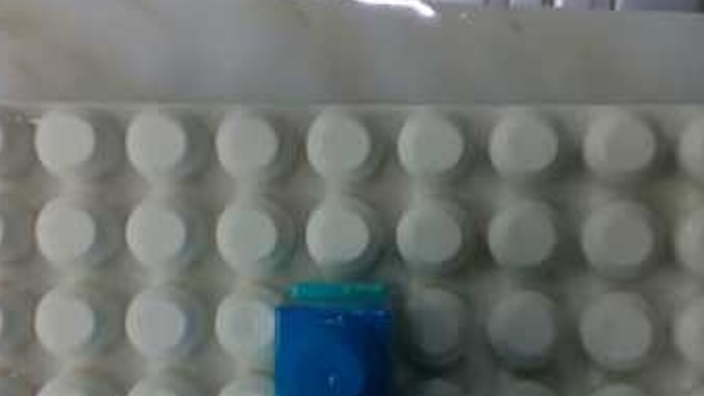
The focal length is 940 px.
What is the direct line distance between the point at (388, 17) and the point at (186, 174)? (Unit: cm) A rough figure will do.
10 centimeters
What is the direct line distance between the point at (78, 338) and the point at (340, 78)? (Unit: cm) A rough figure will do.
14 centimeters
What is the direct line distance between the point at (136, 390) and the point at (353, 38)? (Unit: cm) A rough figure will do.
16 centimeters
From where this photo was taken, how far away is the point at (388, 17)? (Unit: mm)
368 millimeters
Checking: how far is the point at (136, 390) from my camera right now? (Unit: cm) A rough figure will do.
33 centimeters
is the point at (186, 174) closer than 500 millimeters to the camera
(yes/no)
yes
